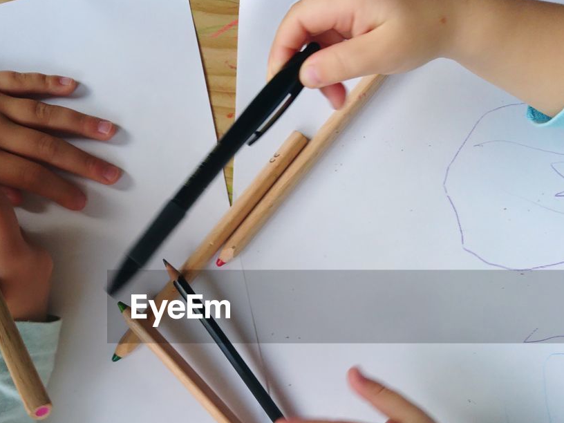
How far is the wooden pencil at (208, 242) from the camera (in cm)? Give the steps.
Opposite edges: (303, 134), (114, 360)
Physical span parallel to the image plane ≈ 21.0 cm
Span in pixels = √((303 − 114)² + (360 − 134)²) = 295 px
Focal length ≈ 650 px
Distance = focal length × physical span / span in pixels = 650 × 21.0 / 295 = 46.3 cm
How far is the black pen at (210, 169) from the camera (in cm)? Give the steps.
Opposite edges: (319, 47), (107, 290)
Physical span parallel to the image plane ≈ 18.0 cm
Span in pixels = √((319 − 107)² + (290 − 47)²) = 322 px
Distance = focal length × physical span / span in pixels = 650 × 18.0 / 322 = 36.3 cm
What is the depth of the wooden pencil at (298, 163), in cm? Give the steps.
Opposite edges: (376, 75), (217, 265)
Physical span parallel to the image plane ≈ 17.5 cm
Span in pixels = √((376 − 217)² + (265 − 75)²) = 248 px
Distance = focal length × physical span / span in pixels = 650 × 17.5 / 248 = 45.9 cm
